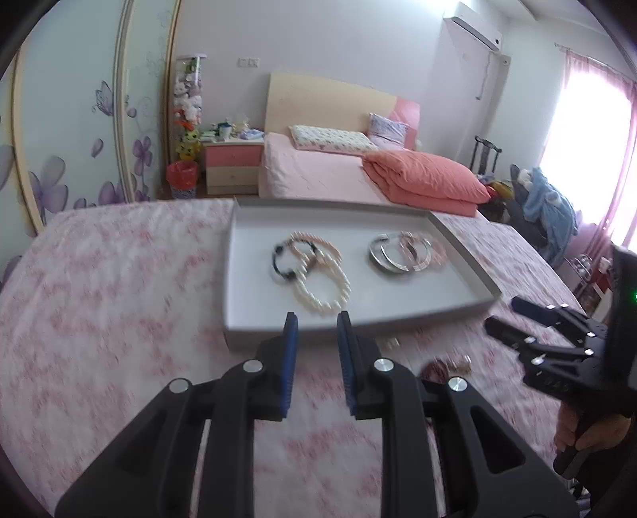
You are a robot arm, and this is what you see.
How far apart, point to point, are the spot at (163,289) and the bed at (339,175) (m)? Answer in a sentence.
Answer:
The actual distance between the spot at (163,289) and the bed at (339,175) is close to 1.29 m.
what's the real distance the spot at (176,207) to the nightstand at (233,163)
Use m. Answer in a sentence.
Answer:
The direct distance between the spot at (176,207) and the nightstand at (233,163) works out to 1.58 m.
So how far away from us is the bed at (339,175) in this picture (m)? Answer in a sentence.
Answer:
The estimated depth of the bed at (339,175) from the camera is 1.36 m.
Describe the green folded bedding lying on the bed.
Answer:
The folded bedding on the bed is not green; it is coral pink.
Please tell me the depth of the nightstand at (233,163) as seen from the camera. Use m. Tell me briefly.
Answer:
The scene depth at the nightstand at (233,163) is 1.70 m.
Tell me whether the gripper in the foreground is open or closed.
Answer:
It is open.
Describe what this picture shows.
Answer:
A black gripper faces a shallow white tray of bracelets and bangles on a pink and white patterned surface, with a bed, a nightstand and a bright curtained window in the bedroom behind and another hand-held black gripper at the right.
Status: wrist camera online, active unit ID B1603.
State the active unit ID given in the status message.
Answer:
The active unit ID is B1603.
